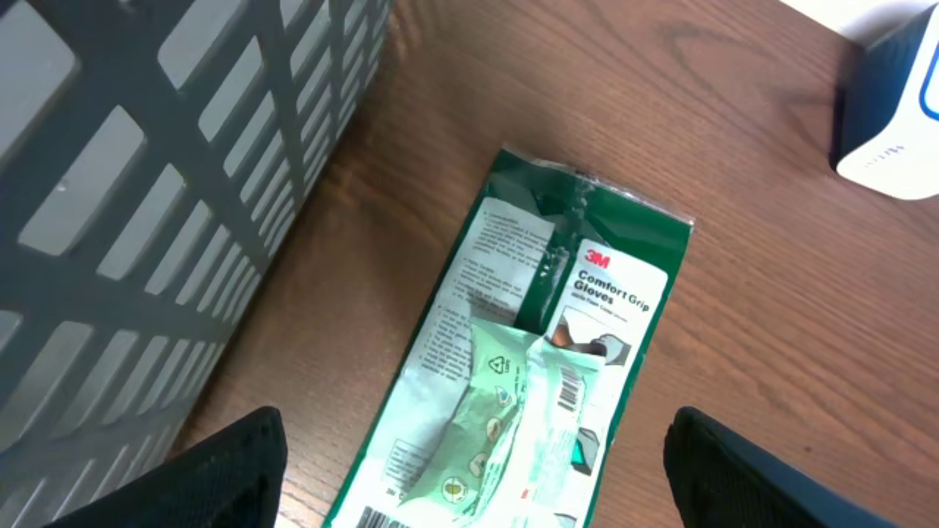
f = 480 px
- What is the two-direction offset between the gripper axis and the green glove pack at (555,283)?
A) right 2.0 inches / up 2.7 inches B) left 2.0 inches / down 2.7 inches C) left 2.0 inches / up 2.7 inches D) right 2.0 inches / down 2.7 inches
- D
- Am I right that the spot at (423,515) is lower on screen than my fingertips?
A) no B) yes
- B
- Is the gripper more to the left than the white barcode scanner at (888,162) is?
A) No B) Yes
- B
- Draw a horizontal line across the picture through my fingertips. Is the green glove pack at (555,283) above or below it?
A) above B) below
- A
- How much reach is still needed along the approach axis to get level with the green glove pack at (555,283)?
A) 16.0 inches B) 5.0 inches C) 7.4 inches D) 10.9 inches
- C
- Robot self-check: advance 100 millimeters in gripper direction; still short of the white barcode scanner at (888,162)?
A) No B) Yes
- B
